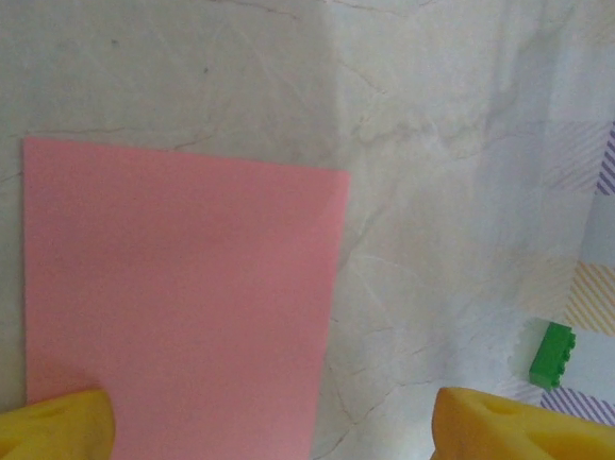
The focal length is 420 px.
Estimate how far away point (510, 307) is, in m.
0.319
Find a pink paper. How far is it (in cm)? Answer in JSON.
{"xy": [179, 316], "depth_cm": 10.5}
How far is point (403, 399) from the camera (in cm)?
21.6
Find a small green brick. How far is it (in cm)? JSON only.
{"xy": [551, 355], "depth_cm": 42.7}
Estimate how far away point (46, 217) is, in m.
0.078
